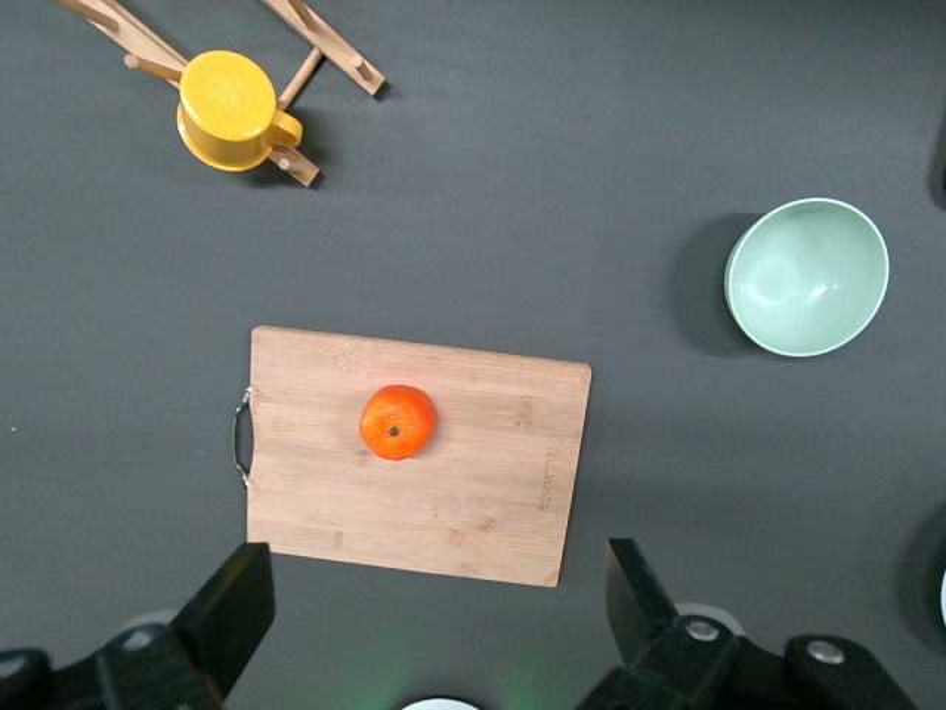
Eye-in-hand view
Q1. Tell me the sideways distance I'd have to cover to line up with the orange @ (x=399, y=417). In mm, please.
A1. left 59 mm

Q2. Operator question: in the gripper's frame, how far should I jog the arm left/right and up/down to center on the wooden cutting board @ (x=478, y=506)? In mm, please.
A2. right 10 mm; down 121 mm

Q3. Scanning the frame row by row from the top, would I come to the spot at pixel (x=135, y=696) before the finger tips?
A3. no

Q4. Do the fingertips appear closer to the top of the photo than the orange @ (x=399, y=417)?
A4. no

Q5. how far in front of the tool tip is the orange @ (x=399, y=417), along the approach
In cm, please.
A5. 34.5 cm

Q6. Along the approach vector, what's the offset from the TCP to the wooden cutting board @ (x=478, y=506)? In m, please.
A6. 0.407 m

